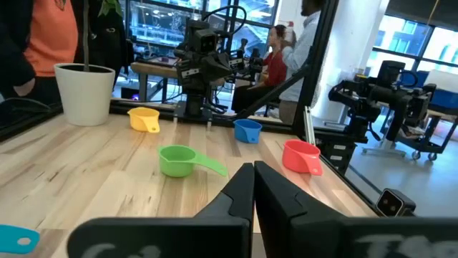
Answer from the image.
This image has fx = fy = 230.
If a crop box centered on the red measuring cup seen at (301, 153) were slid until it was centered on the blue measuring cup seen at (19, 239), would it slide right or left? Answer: left
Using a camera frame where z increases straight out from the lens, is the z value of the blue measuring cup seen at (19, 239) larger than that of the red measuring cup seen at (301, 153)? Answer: no
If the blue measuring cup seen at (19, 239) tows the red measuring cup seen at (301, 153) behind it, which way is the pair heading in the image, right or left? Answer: left
